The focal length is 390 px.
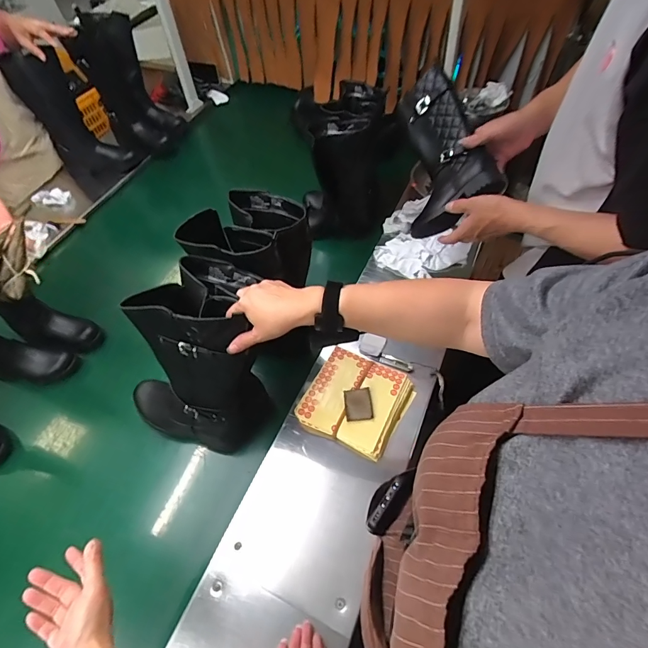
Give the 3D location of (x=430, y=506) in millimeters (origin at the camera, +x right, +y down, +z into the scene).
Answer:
(78, 135, 286)

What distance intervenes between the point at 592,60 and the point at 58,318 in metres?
1.106

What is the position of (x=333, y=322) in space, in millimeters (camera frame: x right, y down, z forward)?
(12, -2, 490)

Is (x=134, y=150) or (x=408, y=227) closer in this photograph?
(x=408, y=227)

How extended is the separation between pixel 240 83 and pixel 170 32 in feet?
1.068

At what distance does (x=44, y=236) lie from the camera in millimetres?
1088

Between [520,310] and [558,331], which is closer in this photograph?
[558,331]

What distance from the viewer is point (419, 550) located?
28.2cm

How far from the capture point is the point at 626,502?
19.1 centimetres

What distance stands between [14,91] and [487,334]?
4.350 ft

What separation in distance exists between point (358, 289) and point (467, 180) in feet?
1.400

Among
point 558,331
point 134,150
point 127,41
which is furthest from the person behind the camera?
point 134,150

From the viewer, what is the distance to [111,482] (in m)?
0.782

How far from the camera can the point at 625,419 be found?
8.39 inches

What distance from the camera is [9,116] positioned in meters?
0.997

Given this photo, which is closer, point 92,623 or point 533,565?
point 533,565

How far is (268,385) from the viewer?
78.1cm

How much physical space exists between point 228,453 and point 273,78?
1347 millimetres

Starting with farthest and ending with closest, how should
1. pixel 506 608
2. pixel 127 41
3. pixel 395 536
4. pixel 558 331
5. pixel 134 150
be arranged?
1. pixel 134 150
2. pixel 127 41
3. pixel 395 536
4. pixel 558 331
5. pixel 506 608

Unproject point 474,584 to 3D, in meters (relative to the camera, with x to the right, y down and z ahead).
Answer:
(0.089, 0.153, 0.227)

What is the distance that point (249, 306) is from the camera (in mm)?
517

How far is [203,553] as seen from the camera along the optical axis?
681mm

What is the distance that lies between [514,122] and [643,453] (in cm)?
76.5
